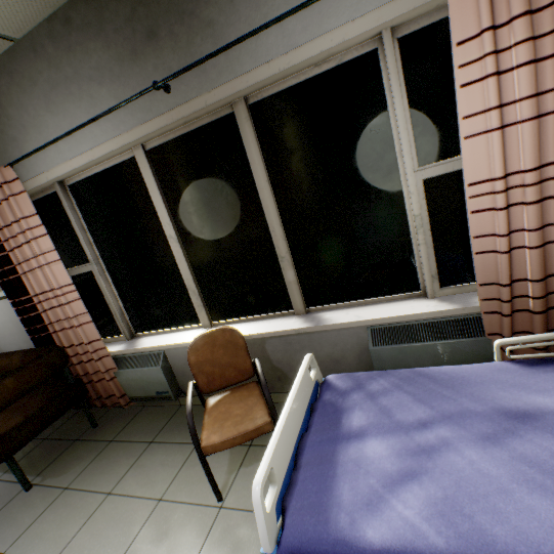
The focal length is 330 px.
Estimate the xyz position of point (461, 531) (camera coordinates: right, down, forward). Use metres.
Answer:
(0.56, 0.78, 0.98)

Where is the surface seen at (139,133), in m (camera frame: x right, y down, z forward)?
(-1.00, -1.03, 2.39)

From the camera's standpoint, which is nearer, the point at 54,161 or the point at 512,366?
the point at 512,366

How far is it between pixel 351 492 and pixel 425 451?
0.34 meters

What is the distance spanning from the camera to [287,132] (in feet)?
7.47

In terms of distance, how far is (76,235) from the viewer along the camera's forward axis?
125 inches

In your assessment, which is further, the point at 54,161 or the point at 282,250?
the point at 54,161

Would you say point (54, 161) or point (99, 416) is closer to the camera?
point (54, 161)

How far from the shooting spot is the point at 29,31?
2368 millimetres

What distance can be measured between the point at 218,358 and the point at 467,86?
2.18 meters

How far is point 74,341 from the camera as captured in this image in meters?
3.17

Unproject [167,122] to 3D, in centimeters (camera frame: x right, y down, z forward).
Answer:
(-76, -107, 230)

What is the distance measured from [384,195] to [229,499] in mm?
2228

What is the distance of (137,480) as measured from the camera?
7.96 feet

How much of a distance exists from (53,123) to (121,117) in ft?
2.19

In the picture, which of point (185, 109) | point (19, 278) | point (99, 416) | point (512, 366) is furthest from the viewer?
point (99, 416)

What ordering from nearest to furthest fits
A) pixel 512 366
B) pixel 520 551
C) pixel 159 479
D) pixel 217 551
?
pixel 520 551 → pixel 512 366 → pixel 217 551 → pixel 159 479

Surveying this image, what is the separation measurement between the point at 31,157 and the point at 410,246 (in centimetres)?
316

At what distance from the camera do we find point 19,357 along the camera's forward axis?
324cm

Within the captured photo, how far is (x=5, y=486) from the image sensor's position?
2.80 m

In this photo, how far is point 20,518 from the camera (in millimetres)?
2385

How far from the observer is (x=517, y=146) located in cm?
168

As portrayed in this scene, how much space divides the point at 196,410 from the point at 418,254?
7.92 feet
